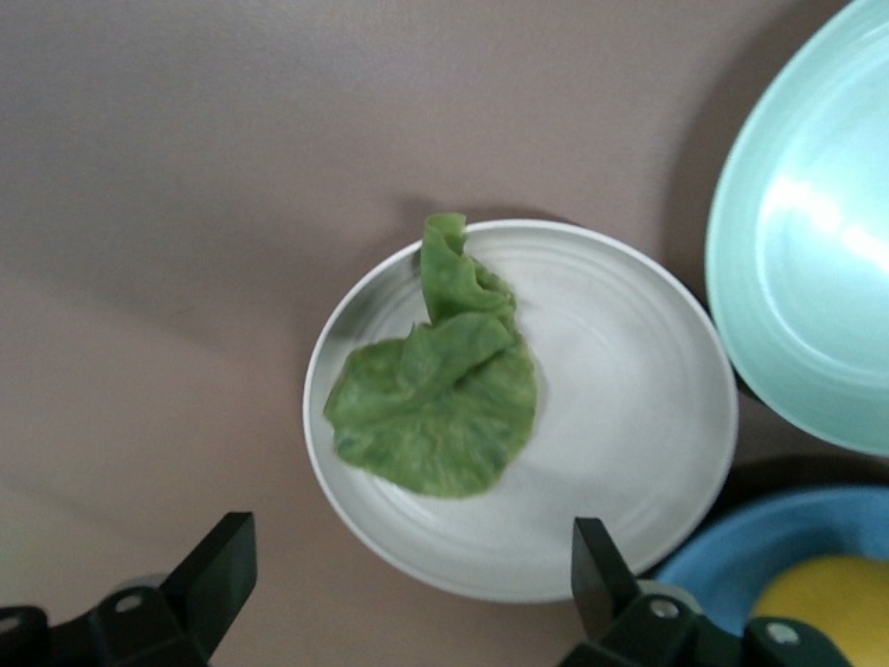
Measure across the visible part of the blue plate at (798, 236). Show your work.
Physical span ≈ 14.7 cm
Edge pixels: (797, 53), (797, 425)
Apparent span = 425 - 53 = 372 px
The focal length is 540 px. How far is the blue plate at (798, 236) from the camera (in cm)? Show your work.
Depth = focal length · physical span / apparent span = 540 · 14.7 / 372 = 21.3 cm
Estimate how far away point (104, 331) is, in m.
0.282
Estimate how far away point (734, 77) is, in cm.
21.3
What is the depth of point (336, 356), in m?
0.252
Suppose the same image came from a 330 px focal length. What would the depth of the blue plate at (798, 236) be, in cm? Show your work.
Depth = focal length · physical span / apparent span = 330 · 14.7 / 372 = 13.0 cm
